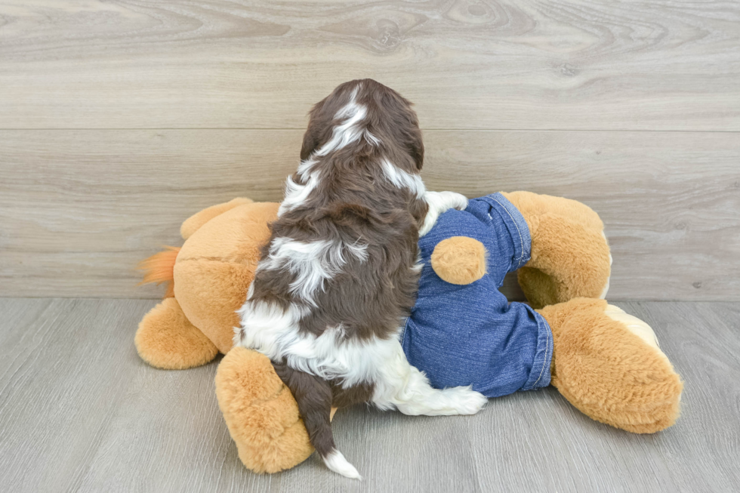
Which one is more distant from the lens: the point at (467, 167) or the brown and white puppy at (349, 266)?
the point at (467, 167)
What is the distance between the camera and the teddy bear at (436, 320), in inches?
approx. 23.2 in
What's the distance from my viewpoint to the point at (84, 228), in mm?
approx. 766 mm
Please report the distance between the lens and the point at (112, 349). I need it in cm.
approx. 71.0 cm
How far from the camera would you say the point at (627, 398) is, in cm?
approx. 56.2 cm
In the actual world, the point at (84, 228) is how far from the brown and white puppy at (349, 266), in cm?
approx. 37.5 cm
